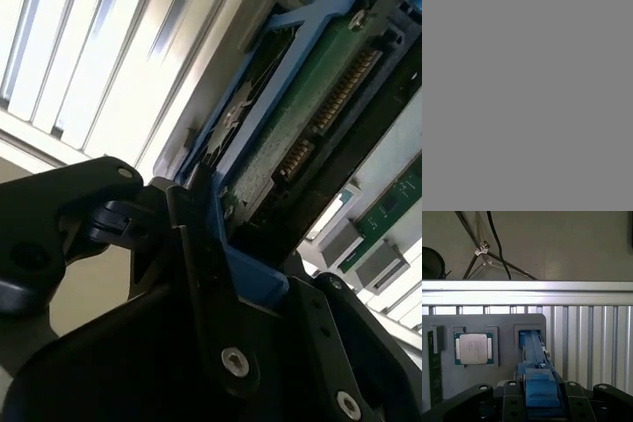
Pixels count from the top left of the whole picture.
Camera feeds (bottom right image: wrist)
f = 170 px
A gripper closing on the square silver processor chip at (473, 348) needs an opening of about 38 mm.
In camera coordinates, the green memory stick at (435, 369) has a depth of 235 mm.
